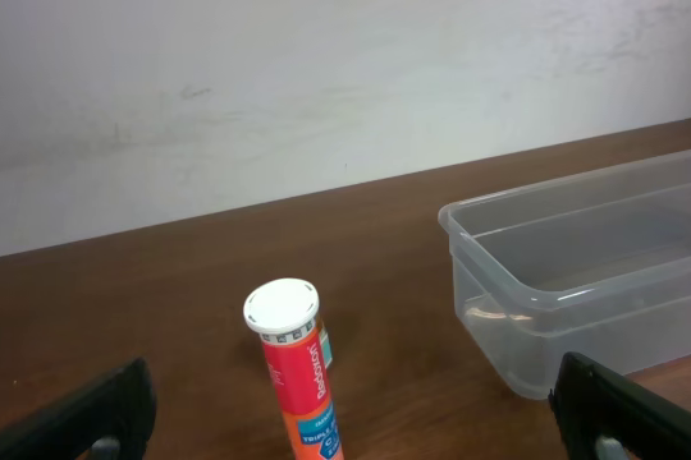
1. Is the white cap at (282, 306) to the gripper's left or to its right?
Left
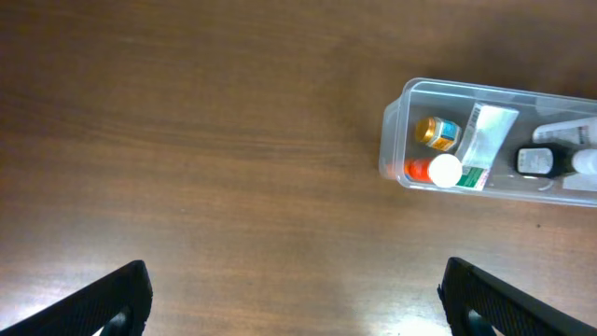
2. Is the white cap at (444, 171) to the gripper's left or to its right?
Right
